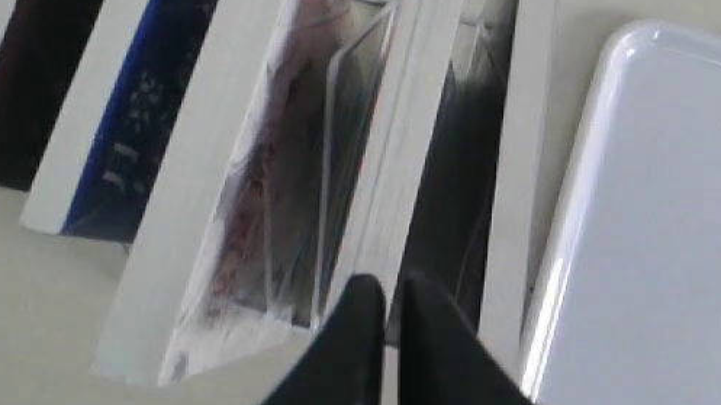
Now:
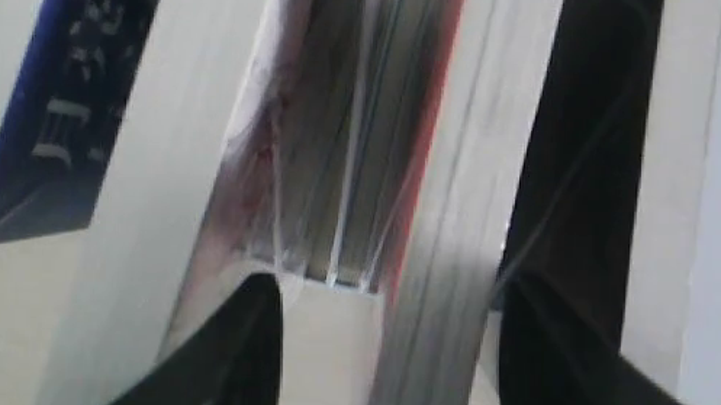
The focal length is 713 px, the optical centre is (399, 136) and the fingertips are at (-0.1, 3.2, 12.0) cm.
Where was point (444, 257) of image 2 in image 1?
[365, 255]
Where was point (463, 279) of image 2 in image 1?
[377, 272]
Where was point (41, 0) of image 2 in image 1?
[116, 75]
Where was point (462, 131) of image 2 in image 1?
[381, 159]
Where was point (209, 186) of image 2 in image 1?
[219, 190]
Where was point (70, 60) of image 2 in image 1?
[129, 117]
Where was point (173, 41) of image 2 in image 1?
[199, 97]
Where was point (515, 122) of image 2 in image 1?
[416, 148]
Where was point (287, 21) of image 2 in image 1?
[272, 91]
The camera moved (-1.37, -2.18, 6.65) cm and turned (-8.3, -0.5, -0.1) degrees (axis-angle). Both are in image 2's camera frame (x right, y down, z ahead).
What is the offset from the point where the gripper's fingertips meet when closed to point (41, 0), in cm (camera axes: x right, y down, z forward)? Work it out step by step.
Match in image 1: (116, 75)
Lens distortion: small
Corrected for the turn = (116, 75) rotated by (8.3, 0.5, 0.1) degrees = (117, -31)
Shift in x = 117 − 41 = 76 px
Pixels from centre = 117 − 399 = -282 px
Depth = (focal length × move right − pixels from centre × move ahead) / shift = (713 × (-1.37) − (-282) × 6.65) / 76 = (-976.81 − (-1875.3)) / 76 = 898.49 / 76 = 11.8 cm
Right of the camera = (x − centre x) × depth / focal length = (41 − 399) × 11.8 / 713 = -5.9 cm
Down from the camera = (y − centre y) × depth / focal length = (0 − 136) × 11.8 / 713 = -2.3 cm
Offset = (right, down, depth) − fingertips = (-5.9, -2.3, 11.8) − (-0.1, 3.2, 12.0) = (-5.8, -5.5, -0.2) cm
Between the fingers? no
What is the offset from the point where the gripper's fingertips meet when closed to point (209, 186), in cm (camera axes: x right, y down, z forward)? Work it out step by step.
Match in image 1: (219, 190)
Lens distortion: small
Corrected for the turn = (219, 190) rotated by (8.3, 0.5, 0.1) degrees = (226, 86)
Shift in y = 86 − 186 = -100 px
Pixels from centre = 86 − 136 = -50 px
Depth = (focal length × move down − pixels from centre × move ahead) / shift = (713 × (-2.18) − (-50) × 6.65) / (-100) = (-1554.34 − (-332.5)) / (-100) = -1221.84 / (-100) = 12.2 cm
Right of the camera = (x − centre x) × depth / focal length = (209 − 399) × 12.2 / 713 = -3.3 cm
Down from the camera = (y − centre y) × depth / focal length = (186 − 136) × 12.2 / 713 = 0.9 cm
Offset = (right, down, depth) − fingertips = (-3.3, 0.9, 12.2) − (-0.1, 3.2, 12.0) = (-3.2, -2.3, 0.2) cm
Between the fingers? no
